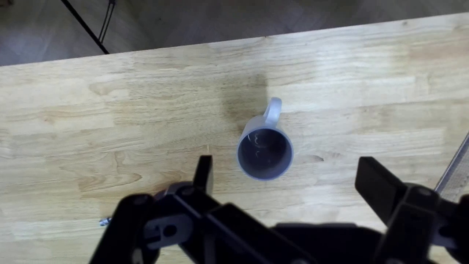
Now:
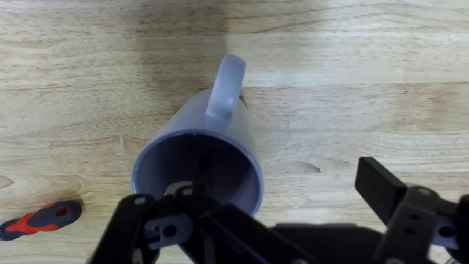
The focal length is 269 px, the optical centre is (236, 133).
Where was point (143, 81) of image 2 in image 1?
[222, 113]
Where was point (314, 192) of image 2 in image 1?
[322, 174]
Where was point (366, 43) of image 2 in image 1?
[339, 86]
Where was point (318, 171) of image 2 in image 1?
[322, 160]
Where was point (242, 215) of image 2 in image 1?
on the gripper
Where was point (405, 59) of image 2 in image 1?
[361, 94]
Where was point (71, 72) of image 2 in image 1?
[185, 111]
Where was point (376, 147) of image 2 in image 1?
[354, 143]
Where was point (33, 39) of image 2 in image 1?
[167, 95]
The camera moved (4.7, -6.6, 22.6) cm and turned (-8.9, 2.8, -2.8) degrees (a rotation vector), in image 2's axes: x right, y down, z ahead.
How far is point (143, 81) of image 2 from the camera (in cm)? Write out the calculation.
Match in image 1: (222, 113)
Lens distortion: small
Without the rotation = (222, 113) rotated by (8.9, -2.8, 2.8) degrees = (210, 69)
Shift in x = 210 − 143 = 67 px
Pixels from centre = 210 − 236 = -26 px
Depth = (focal length × move right − pixels from centre × move ahead) / shift = (269 × 4.7 − (-26) × 22.6) / 67 = (1264.3 − (-587.6)) / 67 = 1851.9 / 67 = 27.6 cm
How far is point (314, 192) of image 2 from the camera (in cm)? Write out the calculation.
Match in image 1: (322, 174)
Lens distortion: small
Without the rotation = (322, 174) rotated by (8.9, -2.8, 2.8) degrees = (306, 135)
Shift in y = 135 − 192 = -57 px
Pixels from centre = 135 − 133 = 2 px
Depth = (focal length × move down − pixels from centre × move ahead) / shift = (269 × (-6.6) − 2 × 22.6) / (-57) = (-1775.4 − 45.2) / (-57) = -1820.6 / (-57) = 31.9 cm
